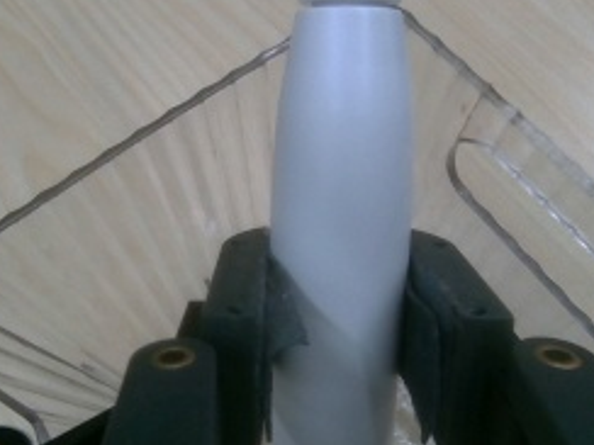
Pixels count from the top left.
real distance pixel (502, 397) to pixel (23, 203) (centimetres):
18.9
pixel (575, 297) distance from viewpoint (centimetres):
19.6
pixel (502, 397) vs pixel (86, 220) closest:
pixel (502, 397)
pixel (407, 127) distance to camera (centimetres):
8.9
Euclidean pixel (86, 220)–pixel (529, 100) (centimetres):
19.5
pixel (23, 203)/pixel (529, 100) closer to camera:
pixel (23, 203)
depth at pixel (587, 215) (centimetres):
21.2
